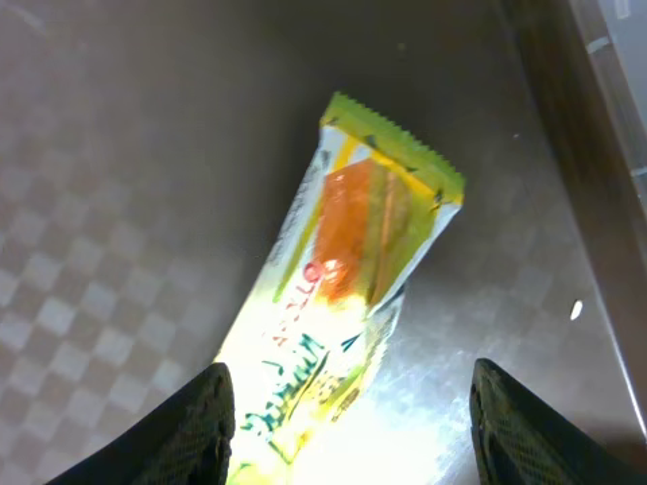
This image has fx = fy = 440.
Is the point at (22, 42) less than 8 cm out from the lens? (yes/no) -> no
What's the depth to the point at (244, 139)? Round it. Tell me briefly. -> In camera coordinates, the point at (244, 139) has a depth of 16 cm.
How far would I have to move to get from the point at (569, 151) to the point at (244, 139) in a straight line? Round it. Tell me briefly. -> Between the point at (569, 151) and the point at (244, 139), the distance is 11 cm.
